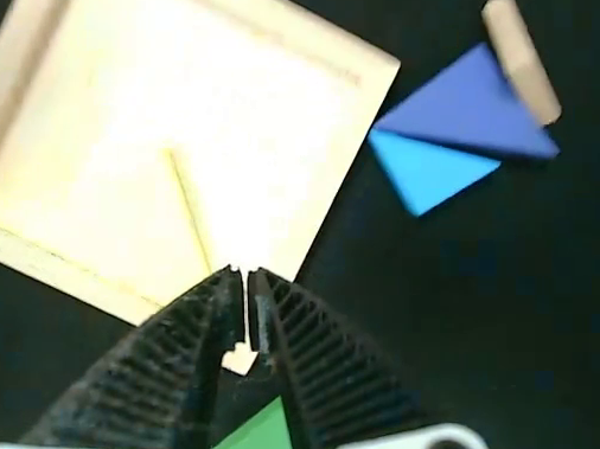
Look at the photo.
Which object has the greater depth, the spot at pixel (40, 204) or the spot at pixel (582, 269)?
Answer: spot at pixel (582, 269)
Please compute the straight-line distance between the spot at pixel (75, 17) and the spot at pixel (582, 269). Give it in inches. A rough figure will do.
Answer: 8
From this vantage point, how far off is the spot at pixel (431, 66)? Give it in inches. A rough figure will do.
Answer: 8
